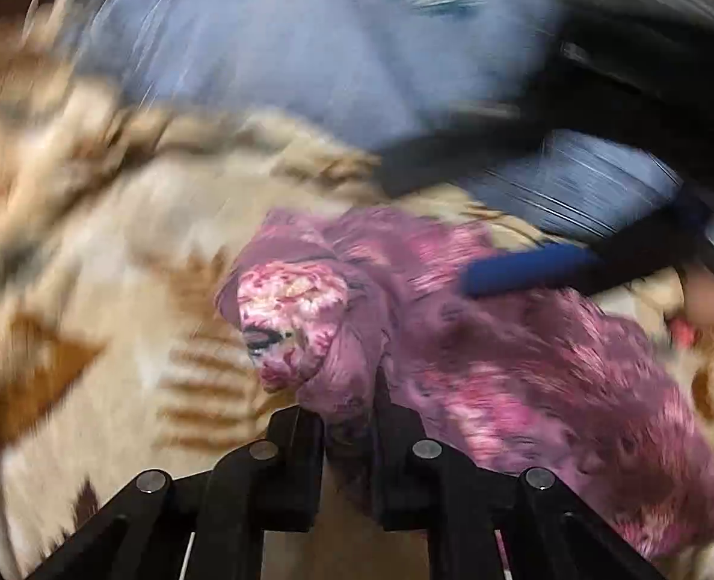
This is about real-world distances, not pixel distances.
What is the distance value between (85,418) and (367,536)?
17.3 cm

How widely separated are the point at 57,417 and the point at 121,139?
0.30 metres

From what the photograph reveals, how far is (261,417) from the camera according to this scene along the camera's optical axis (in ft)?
0.64

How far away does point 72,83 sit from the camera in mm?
322

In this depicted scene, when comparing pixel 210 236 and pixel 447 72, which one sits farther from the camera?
pixel 447 72

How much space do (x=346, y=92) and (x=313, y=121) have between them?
57 mm

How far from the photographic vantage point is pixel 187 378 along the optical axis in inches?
7.91

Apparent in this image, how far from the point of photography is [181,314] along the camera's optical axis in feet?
0.76

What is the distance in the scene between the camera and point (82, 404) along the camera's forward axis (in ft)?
0.56

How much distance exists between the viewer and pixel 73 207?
0.25 meters

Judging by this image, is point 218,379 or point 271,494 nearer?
point 271,494

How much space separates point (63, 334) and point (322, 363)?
0.20 meters

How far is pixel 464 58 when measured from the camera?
40.6 centimetres

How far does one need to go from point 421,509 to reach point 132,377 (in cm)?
19.6

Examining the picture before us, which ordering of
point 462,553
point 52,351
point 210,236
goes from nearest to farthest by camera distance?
1. point 462,553
2. point 52,351
3. point 210,236

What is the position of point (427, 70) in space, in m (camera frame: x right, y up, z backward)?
(0.093, 0.284, -0.414)

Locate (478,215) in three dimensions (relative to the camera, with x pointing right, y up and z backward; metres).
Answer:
(0.150, 0.092, -0.434)

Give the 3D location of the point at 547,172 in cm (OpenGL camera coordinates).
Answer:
(26.4, 16.0, -44.4)

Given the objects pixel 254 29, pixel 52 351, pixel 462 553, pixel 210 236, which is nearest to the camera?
pixel 462 553

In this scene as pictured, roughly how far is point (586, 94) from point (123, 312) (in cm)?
27.0

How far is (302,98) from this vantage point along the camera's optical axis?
427mm

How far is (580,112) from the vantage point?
63 millimetres

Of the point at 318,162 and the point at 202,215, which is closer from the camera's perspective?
the point at 202,215
